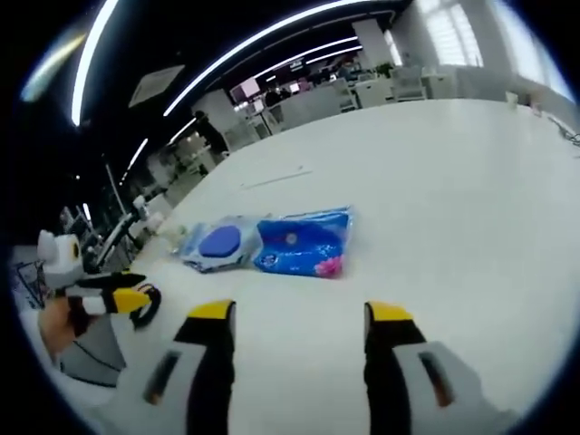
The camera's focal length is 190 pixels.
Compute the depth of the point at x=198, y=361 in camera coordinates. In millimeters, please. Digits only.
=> 47
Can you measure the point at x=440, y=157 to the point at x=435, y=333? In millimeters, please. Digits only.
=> 320
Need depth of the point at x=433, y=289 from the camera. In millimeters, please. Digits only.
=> 140
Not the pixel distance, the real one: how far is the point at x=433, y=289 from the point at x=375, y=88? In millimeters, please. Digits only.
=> 3067
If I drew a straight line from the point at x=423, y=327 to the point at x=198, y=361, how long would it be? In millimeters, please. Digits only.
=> 169
